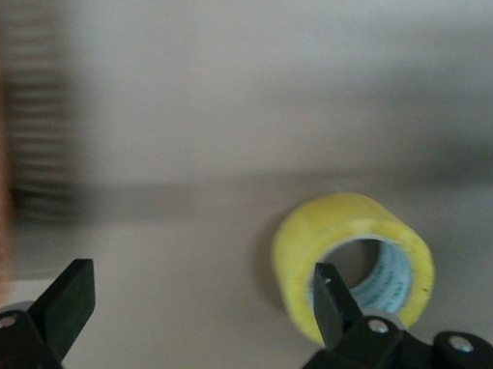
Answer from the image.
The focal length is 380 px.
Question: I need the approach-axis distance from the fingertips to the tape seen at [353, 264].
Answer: 145 millimetres.

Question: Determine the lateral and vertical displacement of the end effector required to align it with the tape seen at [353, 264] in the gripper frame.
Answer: 115 millimetres to the right, 54 millimetres down.

